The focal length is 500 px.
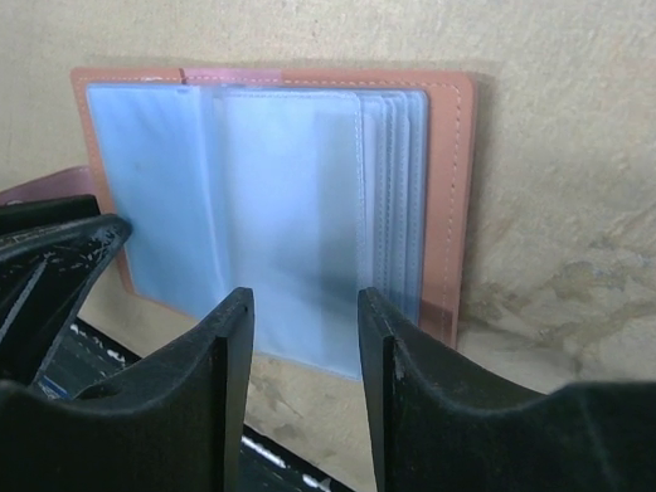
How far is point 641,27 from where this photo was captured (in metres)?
0.108

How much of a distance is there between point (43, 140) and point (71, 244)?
77mm

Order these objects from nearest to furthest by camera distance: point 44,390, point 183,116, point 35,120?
point 183,116, point 35,120, point 44,390

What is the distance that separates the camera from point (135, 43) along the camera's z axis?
0.181 metres

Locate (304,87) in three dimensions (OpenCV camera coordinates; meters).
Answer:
(-0.007, -0.047, 0.147)

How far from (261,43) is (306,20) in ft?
0.059

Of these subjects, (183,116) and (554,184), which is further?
(183,116)

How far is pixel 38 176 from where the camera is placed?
244 millimetres

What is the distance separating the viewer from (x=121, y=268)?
0.232m

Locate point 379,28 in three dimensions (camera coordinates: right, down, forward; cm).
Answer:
(1.4, -6.0, 13.6)

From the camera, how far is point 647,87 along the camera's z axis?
0.111m

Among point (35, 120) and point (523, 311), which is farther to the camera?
point (35, 120)

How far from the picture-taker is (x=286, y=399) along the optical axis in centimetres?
20.9

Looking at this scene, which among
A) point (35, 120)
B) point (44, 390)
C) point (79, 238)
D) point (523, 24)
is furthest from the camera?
point (44, 390)

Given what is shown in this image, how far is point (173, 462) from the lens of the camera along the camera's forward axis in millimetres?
61

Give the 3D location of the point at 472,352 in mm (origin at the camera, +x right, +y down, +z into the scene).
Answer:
(45, 34, 157)

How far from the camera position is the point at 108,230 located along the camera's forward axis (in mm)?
199

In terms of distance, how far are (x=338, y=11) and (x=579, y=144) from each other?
7.4 centimetres

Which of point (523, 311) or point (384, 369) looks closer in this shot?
point (384, 369)

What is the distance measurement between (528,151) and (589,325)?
50mm

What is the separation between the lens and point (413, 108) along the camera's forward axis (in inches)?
5.16

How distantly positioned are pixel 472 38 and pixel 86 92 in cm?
15.1
